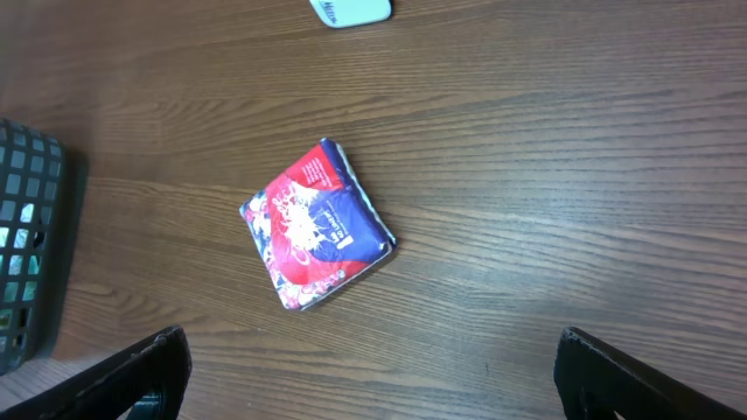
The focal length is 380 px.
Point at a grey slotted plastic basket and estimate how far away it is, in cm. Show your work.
Location: (32, 153)
Edge pixels: (33, 130), (33, 351)
Size in the image = 351 - 130 = 221 px
True size ≈ 32.1 cm
Depth = focal length * true size / size in the image = 380 * 32.1 / 221 = 55.2 cm
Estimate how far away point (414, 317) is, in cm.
37.3
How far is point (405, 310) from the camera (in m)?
0.377
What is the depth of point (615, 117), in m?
0.332
